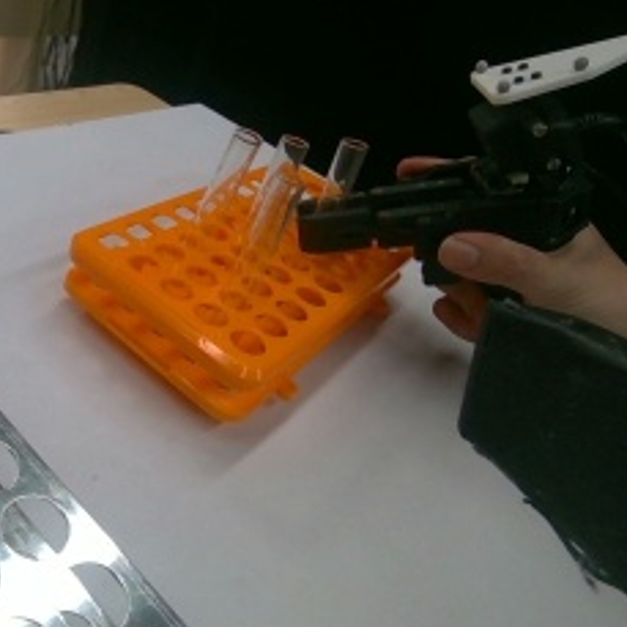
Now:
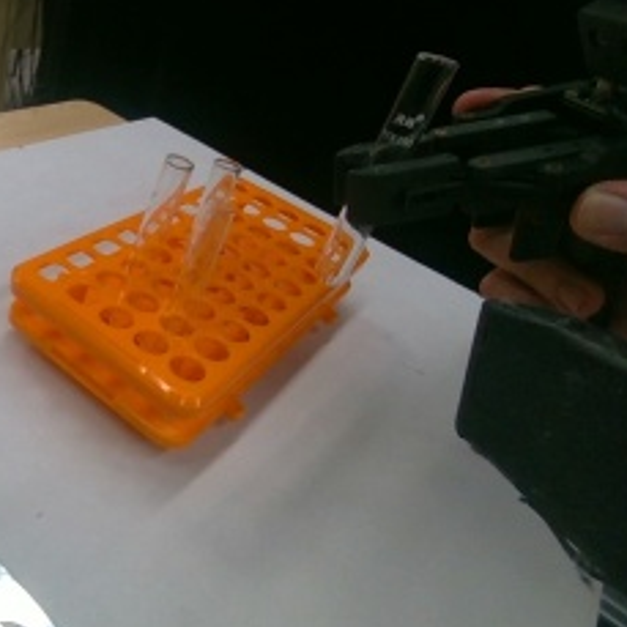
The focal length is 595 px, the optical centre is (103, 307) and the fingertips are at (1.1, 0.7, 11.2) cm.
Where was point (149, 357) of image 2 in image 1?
[210, 328]
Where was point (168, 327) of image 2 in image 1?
[227, 301]
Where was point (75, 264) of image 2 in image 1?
[134, 235]
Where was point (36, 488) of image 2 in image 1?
[92, 452]
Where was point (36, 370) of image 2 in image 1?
[91, 339]
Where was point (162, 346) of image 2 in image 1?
[222, 319]
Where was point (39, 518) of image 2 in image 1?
[95, 481]
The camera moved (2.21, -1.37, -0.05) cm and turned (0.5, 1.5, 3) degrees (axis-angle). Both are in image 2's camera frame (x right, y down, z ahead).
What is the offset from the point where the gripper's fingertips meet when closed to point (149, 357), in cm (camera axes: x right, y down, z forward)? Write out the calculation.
Match in image 1: (210, 328)
Lens distortion: small
Corrected for the turn = (210, 328) rotated by (-0.5, -1.5, -3) degrees = (195, 328)
Parallax in x = 195 − 149 = 46 px
Pixels from centre = 195 − 103 = 92 px
Depth = (focal length × move right − pixels from centre × move ahead) ÷ parallax = (595 × 2.21 − 92 × (-0.05)) ÷ 46 = (1314.95 − (-4.6)) ÷ 46 = 1319.55 ÷ 46 = 28.7 cm
Right of the camera = (x − centre x) × depth ÷ focal length = (149 − 103) × 28.7 ÷ 595 = 2.2 cm
Down from the camera = (y − centre y) × depth ÷ focal length = (357 − 307) × 28.7 ÷ 595 = 2.4 cm
From the fingertips = (right, down, depth) − fingertips = (2.2, 2.4, 28.7) − (1.1, 0.7, 11.2) = (1.1, 1.7, 17.5) cm
Would the fingertips close on that exact spot? no
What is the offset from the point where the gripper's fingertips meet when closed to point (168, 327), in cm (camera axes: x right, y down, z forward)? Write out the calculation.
Match in image 1: (227, 301)
Lens distortion: small
Corrected for the turn = (227, 301) rotated by (-0.5, -1.5, -3) degrees = (210, 300)
Parallax in x = 210 − 168 = 42 px
Pixels from centre = 210 − 103 = 107 px
Depth = (focal length × move right − pixels from centre × move ahead) ÷ parallax = (595 × 2.21 − 107 × (-0.05)) ÷ 42 = (1314.95 − (-5.35)) ÷ 42 = 1320.3 ÷ 42 = 31.4 cm
Right of the camera = (x − centre x) × depth ÷ focal length = (168 − 103) × 31.4 ÷ 595 = 3.4 cm
Down from the camera = (y − centre y) × depth ÷ focal length = (327 − 307) × 31.4 ÷ 595 = 1.1 cm
From the fingertips = (right, down, depth) − fingertips = (3.4, 1.1, 31.4) − (1.1, 0.7, 11.2) = (2.3, 0.4, 20.2) cm
Would the fingertips close on that exact spot? no
